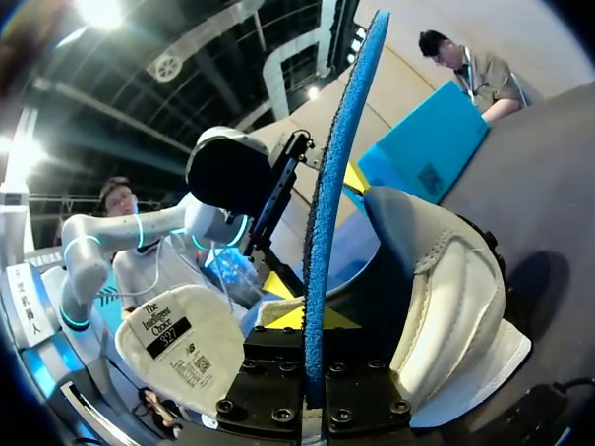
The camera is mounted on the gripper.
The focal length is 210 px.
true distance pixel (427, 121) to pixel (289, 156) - 28 centimetres.
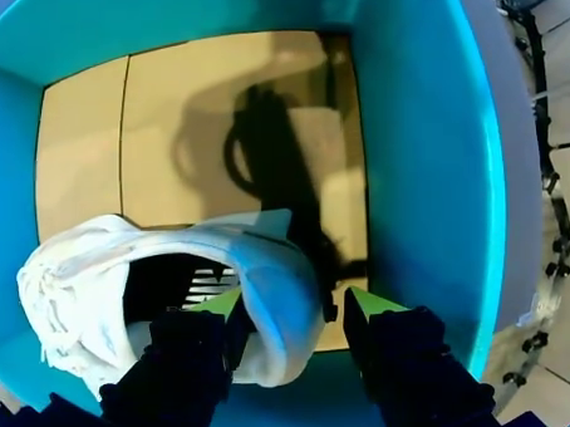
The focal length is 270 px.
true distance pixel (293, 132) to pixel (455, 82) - 14 centimetres.
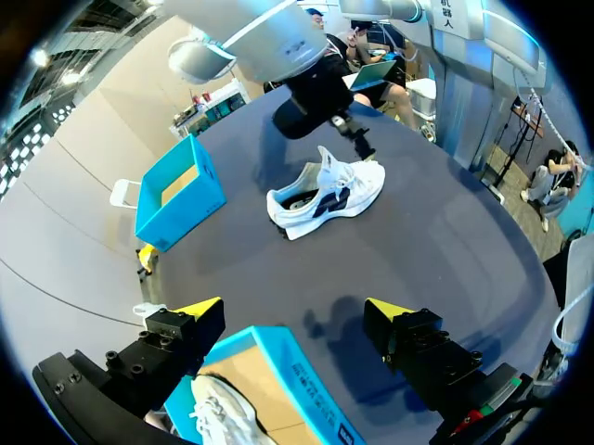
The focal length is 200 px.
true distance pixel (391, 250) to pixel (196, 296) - 50 centimetres.
